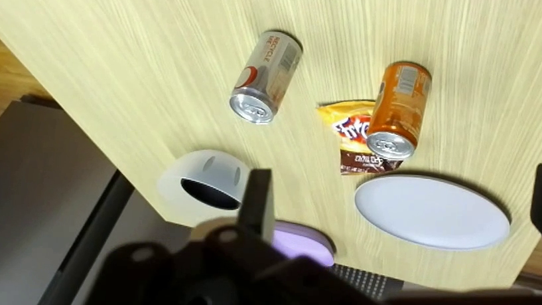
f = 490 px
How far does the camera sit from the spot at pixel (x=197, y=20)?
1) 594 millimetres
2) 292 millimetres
1) 594 millimetres

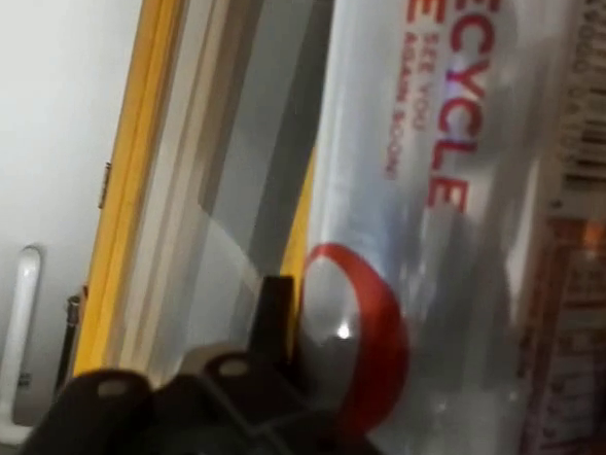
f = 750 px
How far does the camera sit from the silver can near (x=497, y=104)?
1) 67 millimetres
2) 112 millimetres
2) 112 millimetres

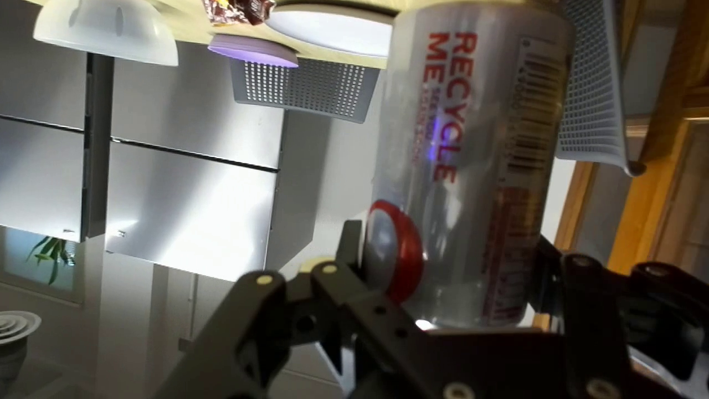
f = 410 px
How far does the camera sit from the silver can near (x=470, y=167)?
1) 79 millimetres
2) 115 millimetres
2) 115 millimetres

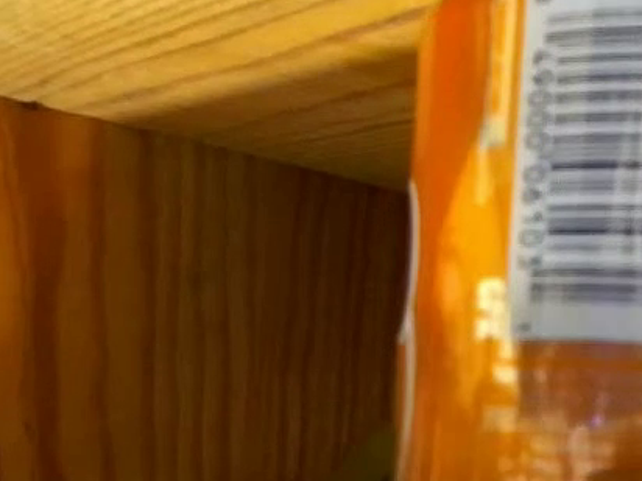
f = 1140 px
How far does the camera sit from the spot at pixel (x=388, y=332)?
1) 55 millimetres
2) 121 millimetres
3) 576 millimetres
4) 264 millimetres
3) 576 millimetres

